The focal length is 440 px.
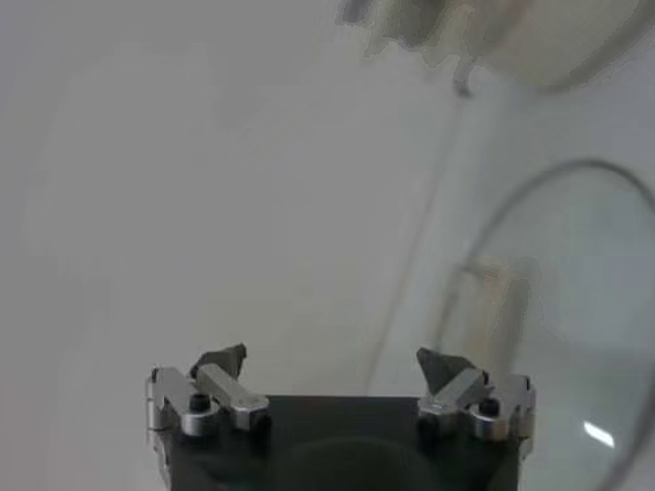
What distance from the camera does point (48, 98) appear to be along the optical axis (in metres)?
0.651

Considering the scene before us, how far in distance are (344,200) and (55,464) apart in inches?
23.22

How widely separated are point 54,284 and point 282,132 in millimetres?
417

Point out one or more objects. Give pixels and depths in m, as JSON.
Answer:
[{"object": "lid", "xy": [568, 320], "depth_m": 0.292}]

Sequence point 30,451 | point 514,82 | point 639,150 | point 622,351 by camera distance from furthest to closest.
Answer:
point 30,451, point 514,82, point 639,150, point 622,351

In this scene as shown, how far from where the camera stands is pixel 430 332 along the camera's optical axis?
1.655 ft

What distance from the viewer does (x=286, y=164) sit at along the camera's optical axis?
703mm

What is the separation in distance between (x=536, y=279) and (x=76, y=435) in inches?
26.05

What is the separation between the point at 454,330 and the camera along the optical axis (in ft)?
1.477

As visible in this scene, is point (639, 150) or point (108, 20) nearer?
point (639, 150)

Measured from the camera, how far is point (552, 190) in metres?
0.345

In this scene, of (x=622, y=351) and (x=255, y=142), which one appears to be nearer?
(x=622, y=351)

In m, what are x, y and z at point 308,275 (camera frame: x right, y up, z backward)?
(-0.030, -0.048, -0.700)

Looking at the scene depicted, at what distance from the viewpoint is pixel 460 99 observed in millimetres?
607

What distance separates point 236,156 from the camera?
69.1 centimetres

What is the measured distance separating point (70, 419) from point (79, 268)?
224mm

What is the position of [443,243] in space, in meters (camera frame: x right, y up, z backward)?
(0.141, 0.002, -0.538)

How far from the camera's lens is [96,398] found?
64.3cm
